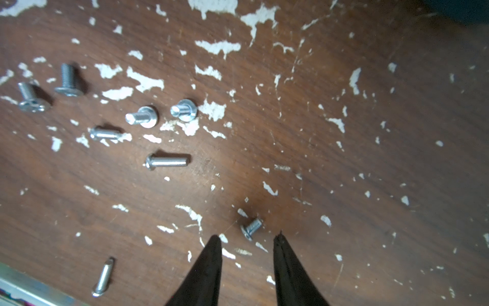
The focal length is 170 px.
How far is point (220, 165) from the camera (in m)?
0.106
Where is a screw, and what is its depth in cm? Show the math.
Location: (145, 118)
Opposite edges: (125, 117), (157, 117)
Apparent span = 157 - 125 = 32 px
Real span ≈ 1.7 cm
Distance from the camera = focal length × real span / apparent span = 170 × 1.7 / 32 = 9.0 cm
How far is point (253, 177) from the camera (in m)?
0.106
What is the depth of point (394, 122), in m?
0.095
